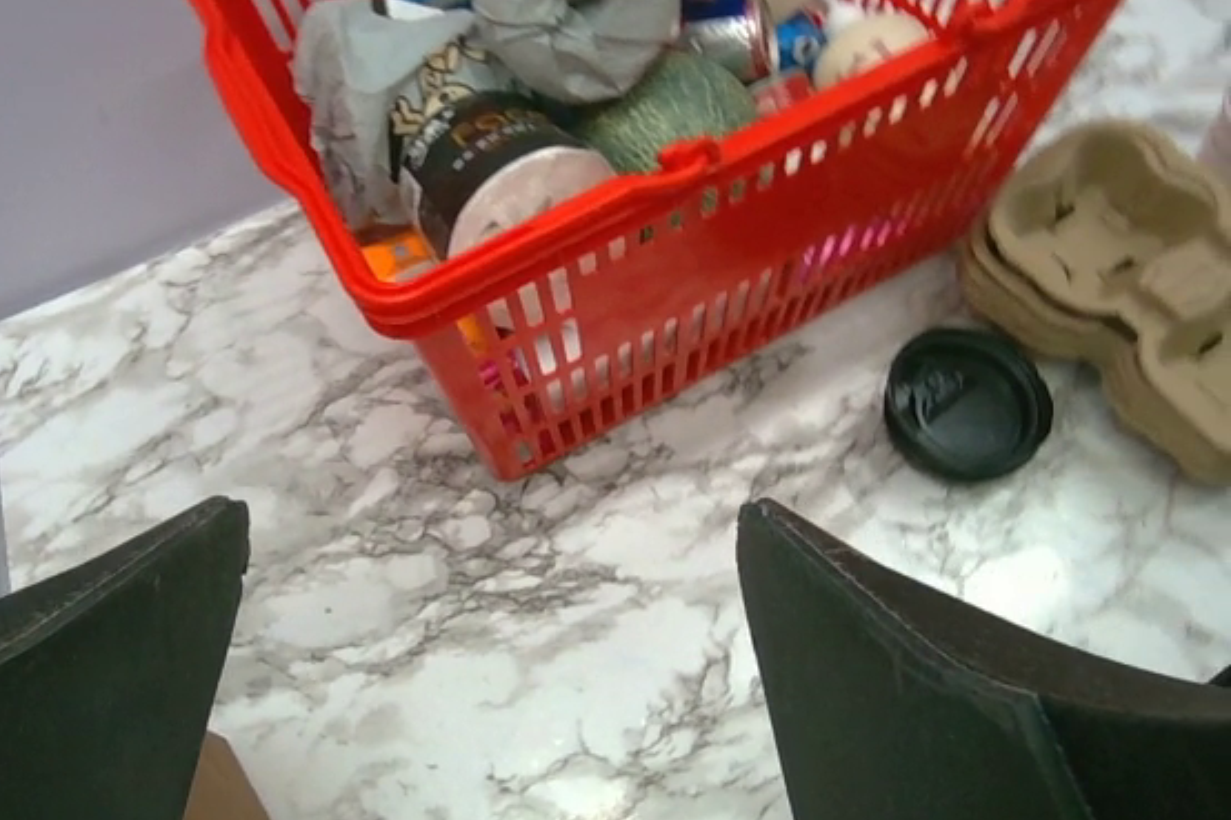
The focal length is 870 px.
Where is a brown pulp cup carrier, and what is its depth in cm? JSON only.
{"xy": [1101, 258], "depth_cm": 52.0}
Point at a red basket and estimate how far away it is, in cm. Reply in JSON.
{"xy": [661, 276], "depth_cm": 43.5}
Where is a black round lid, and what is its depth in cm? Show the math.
Position in the image: (967, 398)
Edge pixels: (885, 405), (1052, 405)
Size in pixels = 1052 − 885 = 167 px
Actual size ≈ 9.6 cm
Depth = focal length × actual size / size in pixels = 870 × 9.6 / 167 = 50.0 cm
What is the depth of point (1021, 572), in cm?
49.1
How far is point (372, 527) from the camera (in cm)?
55.9
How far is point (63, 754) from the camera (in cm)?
9.1
